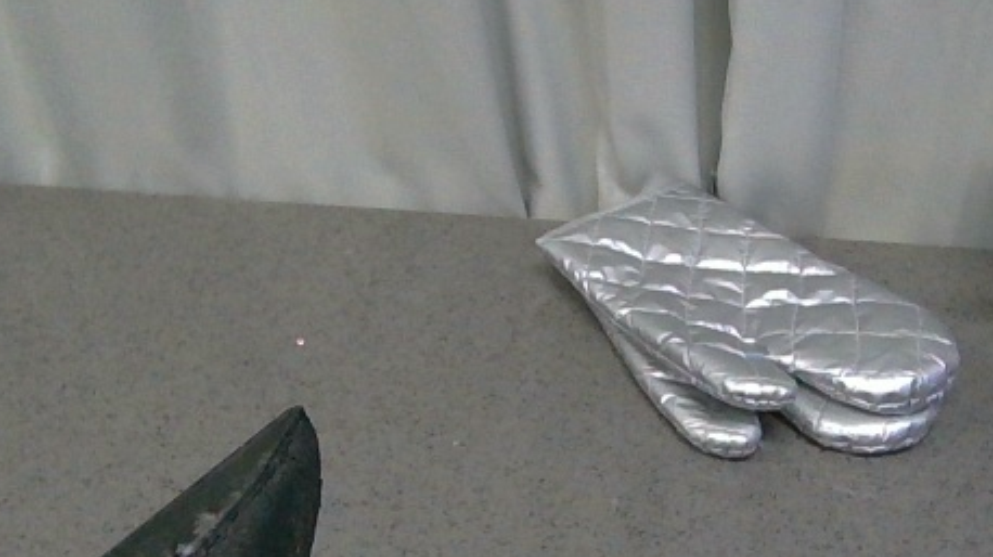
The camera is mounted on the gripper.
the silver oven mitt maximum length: 278mm.
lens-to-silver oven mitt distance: 539mm.
